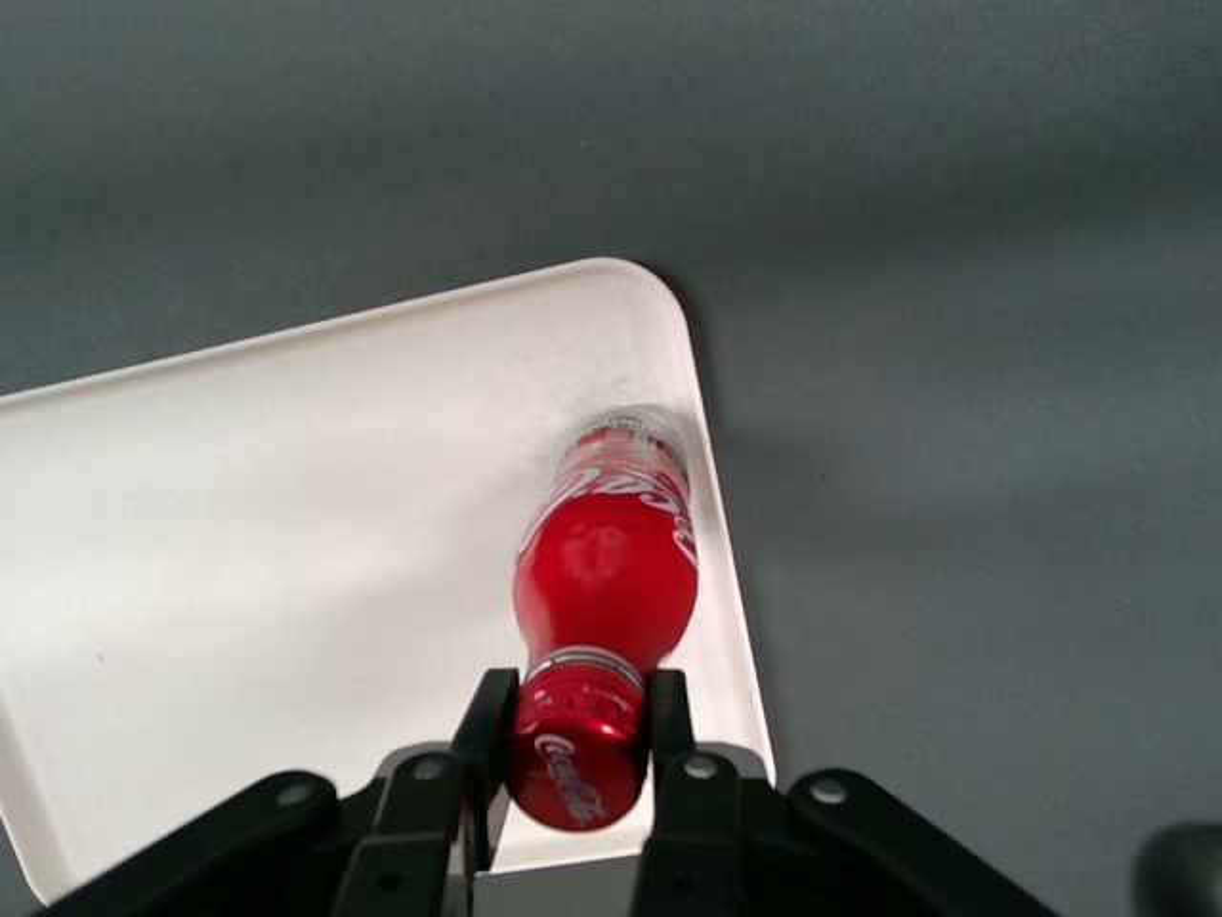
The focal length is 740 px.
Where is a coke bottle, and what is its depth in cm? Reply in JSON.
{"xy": [602, 593], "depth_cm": 17.7}
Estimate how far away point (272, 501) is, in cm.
32.3
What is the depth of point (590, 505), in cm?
20.0
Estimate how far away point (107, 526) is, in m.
0.329
